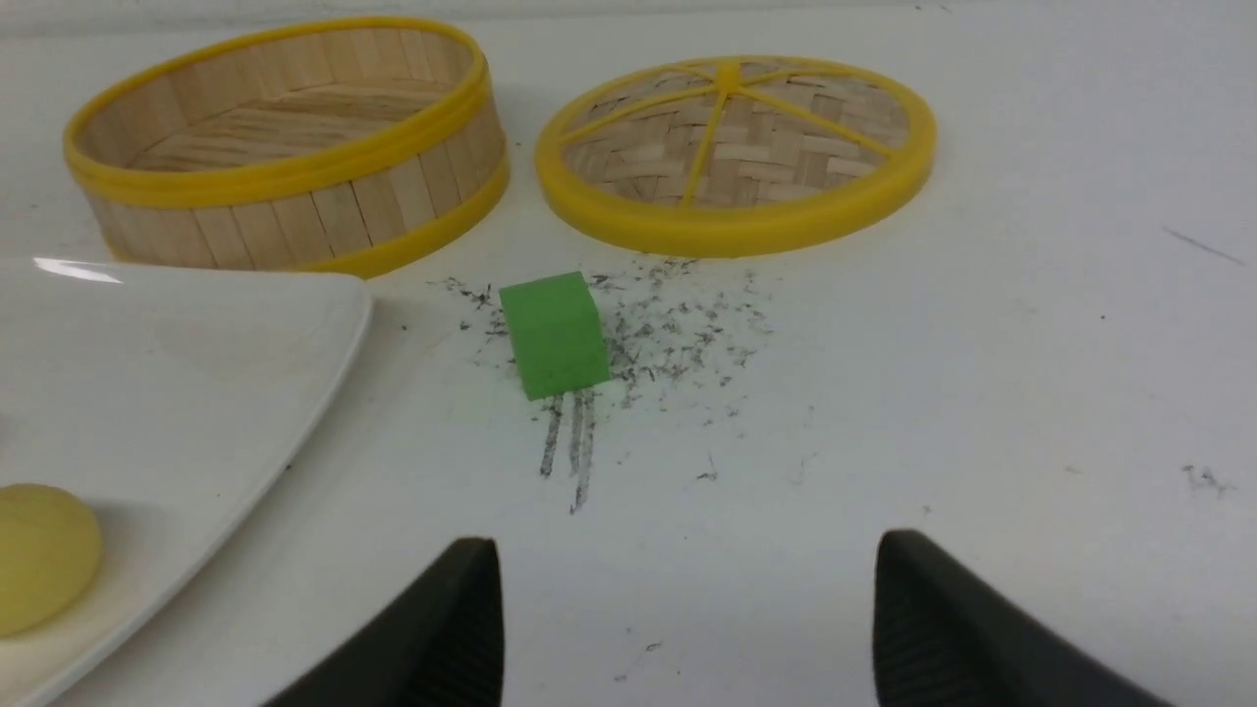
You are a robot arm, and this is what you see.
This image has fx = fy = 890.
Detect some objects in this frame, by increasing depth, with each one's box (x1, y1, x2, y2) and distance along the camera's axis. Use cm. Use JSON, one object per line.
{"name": "yellow round object", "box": [0, 484, 102, 637], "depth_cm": 27.3}
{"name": "green cube", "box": [499, 272, 611, 401], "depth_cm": 34.1}
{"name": "white plate", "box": [0, 258, 371, 707], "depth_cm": 37.0}
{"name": "bamboo steamer basket", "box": [64, 18, 509, 277], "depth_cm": 41.3}
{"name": "yellow round object", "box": [536, 56, 936, 257], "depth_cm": 45.1}

